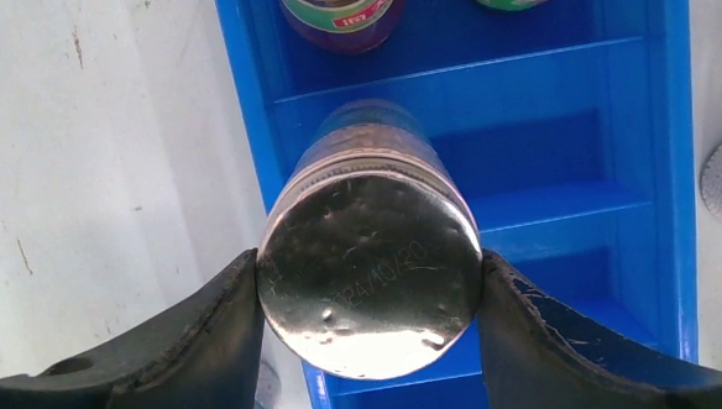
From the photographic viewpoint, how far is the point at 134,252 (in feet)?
1.137

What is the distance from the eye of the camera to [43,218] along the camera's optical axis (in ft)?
1.121

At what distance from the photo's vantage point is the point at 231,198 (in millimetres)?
335

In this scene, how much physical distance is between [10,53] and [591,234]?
1.204 feet

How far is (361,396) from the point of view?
14.35 inches

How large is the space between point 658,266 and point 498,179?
100mm

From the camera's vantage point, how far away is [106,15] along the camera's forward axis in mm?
308

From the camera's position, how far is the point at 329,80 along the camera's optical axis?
0.309 meters

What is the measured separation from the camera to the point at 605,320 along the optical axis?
1.048ft

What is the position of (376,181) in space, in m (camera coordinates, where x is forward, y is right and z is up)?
(0.123, 0.004, 0.005)

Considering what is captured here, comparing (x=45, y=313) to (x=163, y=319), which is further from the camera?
(x=45, y=313)

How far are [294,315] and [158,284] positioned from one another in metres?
0.249

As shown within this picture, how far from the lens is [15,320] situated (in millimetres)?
362

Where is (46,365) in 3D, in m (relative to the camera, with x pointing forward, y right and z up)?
(0.370, -0.215, -0.110)

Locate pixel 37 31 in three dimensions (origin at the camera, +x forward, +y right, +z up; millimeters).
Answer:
(311, -187, 101)

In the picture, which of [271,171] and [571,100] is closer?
[271,171]

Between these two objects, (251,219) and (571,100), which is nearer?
(571,100)

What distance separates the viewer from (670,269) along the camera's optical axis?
0.835 ft

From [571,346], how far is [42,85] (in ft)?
1.113

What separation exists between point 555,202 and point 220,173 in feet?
0.656

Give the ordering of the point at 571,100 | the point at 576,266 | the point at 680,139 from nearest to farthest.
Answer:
the point at 680,139, the point at 571,100, the point at 576,266

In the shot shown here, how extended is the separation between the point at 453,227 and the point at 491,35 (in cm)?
20.9

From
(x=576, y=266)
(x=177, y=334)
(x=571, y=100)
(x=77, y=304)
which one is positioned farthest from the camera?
(x=77, y=304)
